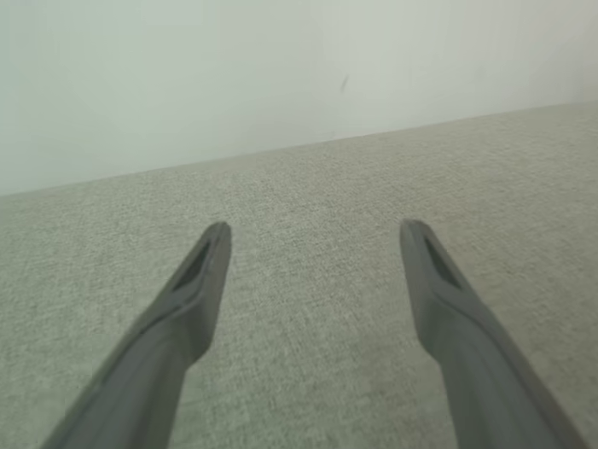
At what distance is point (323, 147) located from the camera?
289mm

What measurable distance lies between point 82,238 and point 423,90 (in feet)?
1.388

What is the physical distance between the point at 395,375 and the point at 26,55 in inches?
15.71

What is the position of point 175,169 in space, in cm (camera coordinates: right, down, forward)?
(-8.0, -3.6, 27.0)

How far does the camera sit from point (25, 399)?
0.116 meters

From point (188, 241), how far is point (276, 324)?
0.067 meters

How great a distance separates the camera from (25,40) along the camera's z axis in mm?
347

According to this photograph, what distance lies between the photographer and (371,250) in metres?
0.166

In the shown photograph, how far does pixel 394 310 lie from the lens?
0.451ft

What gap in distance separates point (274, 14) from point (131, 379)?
1.326ft

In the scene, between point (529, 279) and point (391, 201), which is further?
point (391, 201)

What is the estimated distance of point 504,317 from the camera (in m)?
0.132

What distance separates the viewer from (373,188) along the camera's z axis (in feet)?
0.709

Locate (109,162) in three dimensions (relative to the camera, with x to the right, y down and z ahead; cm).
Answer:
(-18.8, -6.2, 41.6)

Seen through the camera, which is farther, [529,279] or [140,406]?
[529,279]

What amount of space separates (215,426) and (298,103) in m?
0.388

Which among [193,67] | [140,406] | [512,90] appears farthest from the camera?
[512,90]

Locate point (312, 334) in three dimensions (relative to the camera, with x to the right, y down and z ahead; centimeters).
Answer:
(0.4, 3.4, 13.1)

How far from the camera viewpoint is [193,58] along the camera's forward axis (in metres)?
0.395

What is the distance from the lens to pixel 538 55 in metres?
0.516

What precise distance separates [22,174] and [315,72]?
1.005 feet

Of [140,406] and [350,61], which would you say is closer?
[140,406]

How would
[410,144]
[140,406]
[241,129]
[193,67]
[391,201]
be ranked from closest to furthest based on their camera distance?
[140,406] < [391,201] < [410,144] < [193,67] < [241,129]
